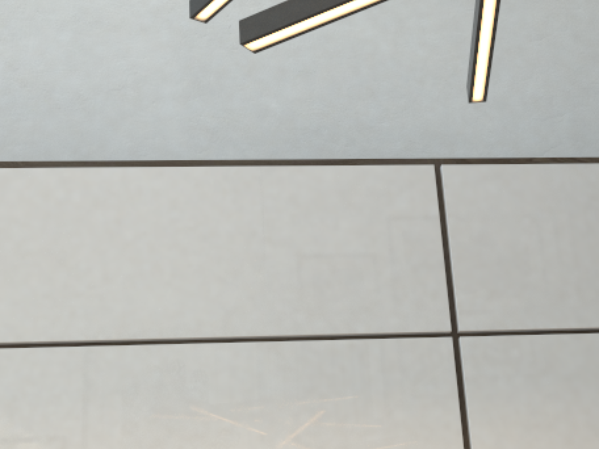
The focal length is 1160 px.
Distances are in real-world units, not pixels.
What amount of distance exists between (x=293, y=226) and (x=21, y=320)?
0.59 m

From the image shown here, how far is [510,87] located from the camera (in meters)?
3.05

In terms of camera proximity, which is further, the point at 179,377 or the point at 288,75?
the point at 288,75

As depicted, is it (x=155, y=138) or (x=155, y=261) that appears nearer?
(x=155, y=261)

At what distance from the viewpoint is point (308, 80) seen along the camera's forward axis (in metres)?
3.00

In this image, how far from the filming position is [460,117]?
3004mm

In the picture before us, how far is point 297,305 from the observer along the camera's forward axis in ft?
7.91

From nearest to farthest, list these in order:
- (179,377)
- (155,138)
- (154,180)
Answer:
1. (179,377)
2. (154,180)
3. (155,138)

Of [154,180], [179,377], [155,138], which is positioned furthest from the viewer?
[155,138]

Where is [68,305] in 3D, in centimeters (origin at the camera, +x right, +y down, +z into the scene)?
(-47, 16, 237)

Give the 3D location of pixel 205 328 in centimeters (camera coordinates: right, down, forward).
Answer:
(-19, 21, 238)

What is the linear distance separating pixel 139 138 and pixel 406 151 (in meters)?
0.67

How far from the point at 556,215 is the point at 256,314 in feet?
2.28

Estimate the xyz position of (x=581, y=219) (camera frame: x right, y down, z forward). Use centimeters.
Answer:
(62, -1, 255)

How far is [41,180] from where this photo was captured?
8.08 feet

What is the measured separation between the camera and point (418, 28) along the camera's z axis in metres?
3.09

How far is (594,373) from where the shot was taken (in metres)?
2.42

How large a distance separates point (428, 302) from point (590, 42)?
42.5 inches

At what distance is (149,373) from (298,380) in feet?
0.98

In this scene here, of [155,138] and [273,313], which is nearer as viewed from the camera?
[273,313]

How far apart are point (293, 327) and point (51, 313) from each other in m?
0.49

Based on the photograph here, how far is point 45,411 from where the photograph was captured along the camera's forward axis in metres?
2.29

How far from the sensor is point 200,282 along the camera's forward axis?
95.0 inches
